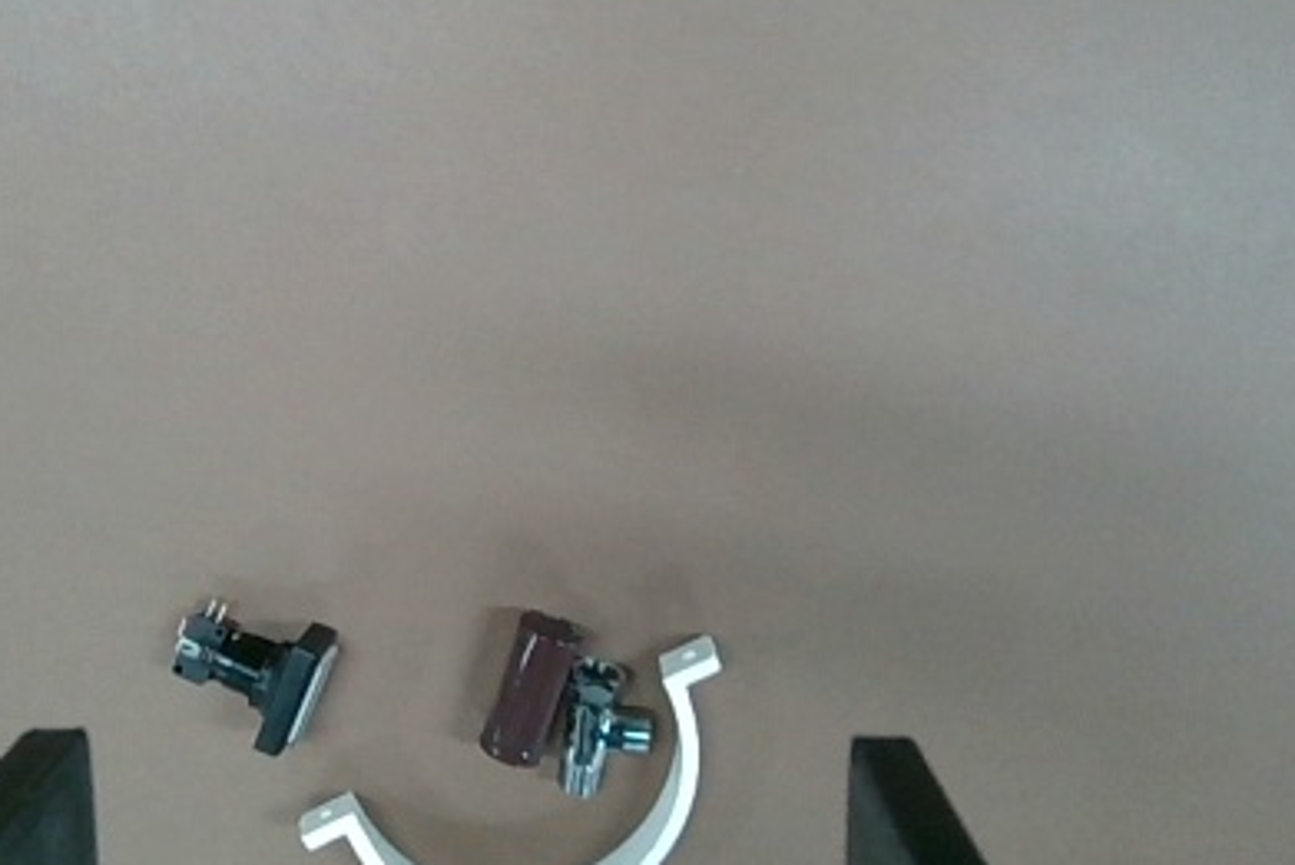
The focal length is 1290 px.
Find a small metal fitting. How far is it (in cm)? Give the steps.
Position in the image: (279, 674)
Edge pixels: (175, 662), (320, 695)
Size in the image = √((320 - 175)² + (695 - 662)²) = 149 px
Real size ≈ 6.5 cm
Depth = focal length · real size / size in the image = 1290 · 6.5 / 149 = 56.3 cm
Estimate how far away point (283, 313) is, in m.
0.55
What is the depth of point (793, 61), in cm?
54.7
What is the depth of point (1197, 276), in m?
0.57
